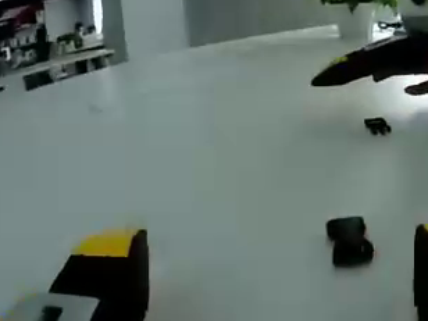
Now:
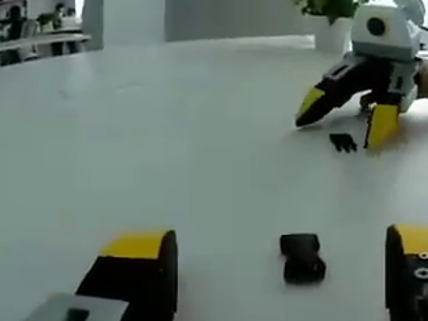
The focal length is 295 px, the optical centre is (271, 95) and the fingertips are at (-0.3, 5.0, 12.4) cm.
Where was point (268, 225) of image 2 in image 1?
[306, 214]
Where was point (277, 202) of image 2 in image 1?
[313, 191]
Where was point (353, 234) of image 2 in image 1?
[399, 215]
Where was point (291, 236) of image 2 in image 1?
[337, 221]
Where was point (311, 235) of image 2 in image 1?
[357, 218]
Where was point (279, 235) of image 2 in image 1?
[325, 220]
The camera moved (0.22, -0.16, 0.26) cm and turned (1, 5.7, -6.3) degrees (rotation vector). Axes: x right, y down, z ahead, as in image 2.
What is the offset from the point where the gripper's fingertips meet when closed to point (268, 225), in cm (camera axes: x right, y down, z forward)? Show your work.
In image 1: (306, 214)
Lens distortion: too large to triangulate
Depth by eye ≈ 15.0 cm
Right of the camera ≈ -0.2 cm
Down from the camera ≈ 7.1 cm
From the fingertips = (right, down, depth) − fingertips = (-0.2, 7.1, 15.0) − (-0.3, 5.0, 12.4) = (0.1, 2.1, 2.6) cm
Would the fingertips close on that exact spot? no
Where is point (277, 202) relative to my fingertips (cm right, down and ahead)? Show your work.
In image 1: (313, 191)
Lens distortion: small
Without the rotation = (313, 191) rotated by (-1, -5.7, 6.3) degrees = (273, 198)
Disparity in x = 273 − 277 = -4 px, too small to triangulate
Depth by eye ≈ 17.3 cm
Right of the camera ≈ 0.3 cm
Down from the camera ≈ 6.6 cm
From the fingertips = (right, down, depth) − fingertips = (0.3, 6.6, 17.3) − (-0.3, 5.0, 12.4) = (0.6, 1.6, 4.9) cm
Would the fingertips close on that exact spot? no
